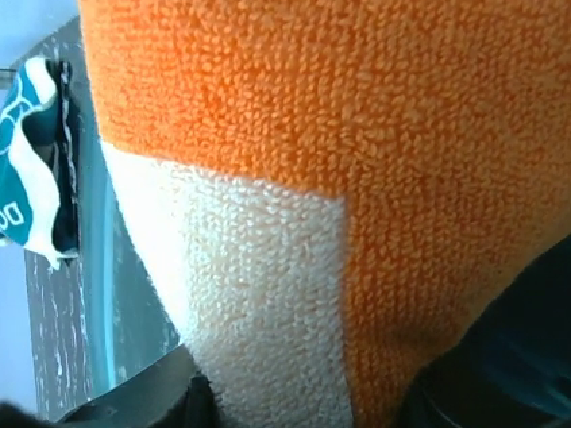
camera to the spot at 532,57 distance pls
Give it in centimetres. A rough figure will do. 7 cm
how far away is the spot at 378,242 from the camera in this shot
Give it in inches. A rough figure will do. 3 in
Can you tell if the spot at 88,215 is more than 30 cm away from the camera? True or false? true
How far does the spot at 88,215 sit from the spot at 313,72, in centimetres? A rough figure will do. 48 cm
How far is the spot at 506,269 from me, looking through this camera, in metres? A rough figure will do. 0.09 m
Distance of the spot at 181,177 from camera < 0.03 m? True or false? false
